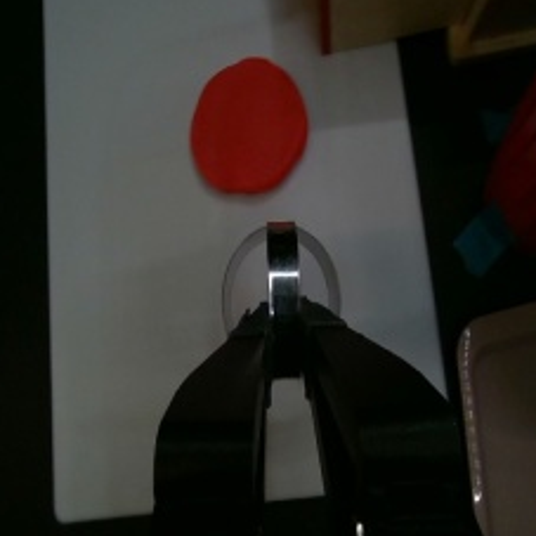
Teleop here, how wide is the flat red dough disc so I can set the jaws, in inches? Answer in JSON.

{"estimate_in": 3.2}

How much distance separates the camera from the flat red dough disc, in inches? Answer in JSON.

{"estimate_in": 9.8}

